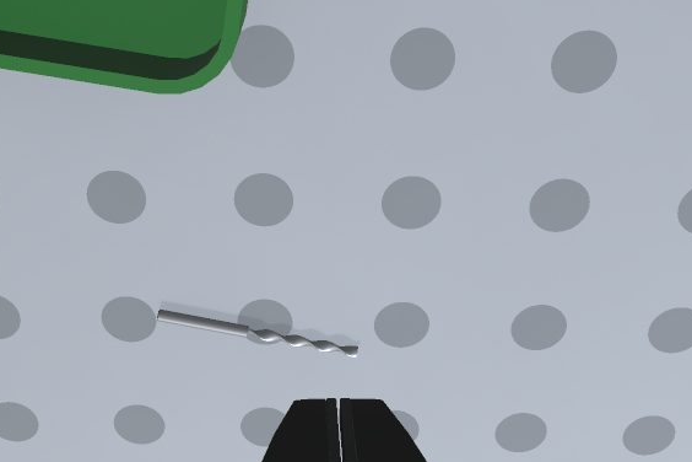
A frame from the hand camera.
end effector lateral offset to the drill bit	2 cm left
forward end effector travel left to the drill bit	7 cm
